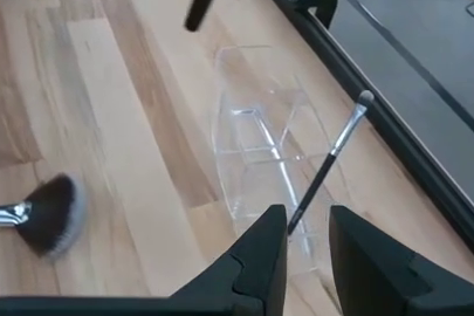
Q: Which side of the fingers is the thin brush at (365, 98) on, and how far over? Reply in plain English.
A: With respect to the gripper tips, the lateral displacement of the thin brush at (365, 98) is 5 centimetres right.
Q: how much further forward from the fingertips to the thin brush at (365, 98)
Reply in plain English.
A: The fingertips would draw level with the thin brush at (365, 98) after a forward move of 16 centimetres.
